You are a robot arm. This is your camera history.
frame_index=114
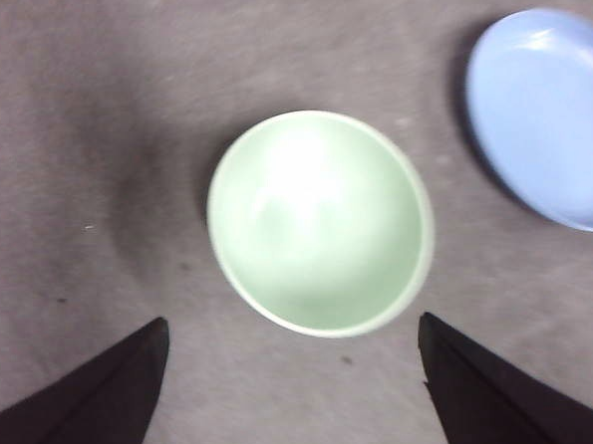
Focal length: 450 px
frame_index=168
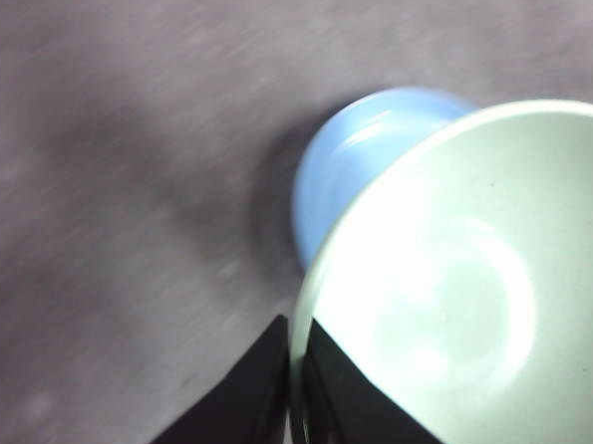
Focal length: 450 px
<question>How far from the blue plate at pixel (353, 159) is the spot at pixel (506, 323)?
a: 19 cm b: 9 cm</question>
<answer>a: 19 cm</answer>
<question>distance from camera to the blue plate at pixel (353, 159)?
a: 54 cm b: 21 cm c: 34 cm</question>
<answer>c: 34 cm</answer>
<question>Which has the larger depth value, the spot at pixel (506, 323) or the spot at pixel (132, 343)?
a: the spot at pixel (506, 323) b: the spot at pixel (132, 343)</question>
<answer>b: the spot at pixel (132, 343)</answer>
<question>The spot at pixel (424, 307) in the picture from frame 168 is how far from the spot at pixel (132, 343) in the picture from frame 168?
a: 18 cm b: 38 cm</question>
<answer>a: 18 cm</answer>
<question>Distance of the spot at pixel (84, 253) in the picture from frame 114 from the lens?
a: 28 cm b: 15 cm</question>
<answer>a: 28 cm</answer>
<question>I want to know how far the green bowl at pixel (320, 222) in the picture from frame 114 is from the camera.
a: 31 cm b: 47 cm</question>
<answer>a: 31 cm</answer>
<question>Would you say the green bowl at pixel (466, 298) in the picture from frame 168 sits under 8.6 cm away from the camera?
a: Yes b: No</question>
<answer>b: No</answer>
